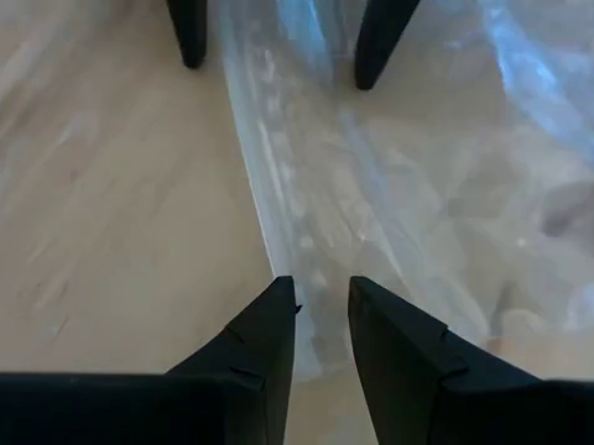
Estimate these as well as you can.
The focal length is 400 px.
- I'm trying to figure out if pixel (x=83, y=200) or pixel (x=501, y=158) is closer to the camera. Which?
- I'd say pixel (x=83, y=200).
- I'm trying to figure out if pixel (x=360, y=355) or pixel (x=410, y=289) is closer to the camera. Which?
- I'd say pixel (x=360, y=355).
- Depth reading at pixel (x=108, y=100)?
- 0.130 metres.
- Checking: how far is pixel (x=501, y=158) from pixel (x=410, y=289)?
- The distance is about 0.058 metres.
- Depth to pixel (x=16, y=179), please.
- Maybe 0.119 metres.
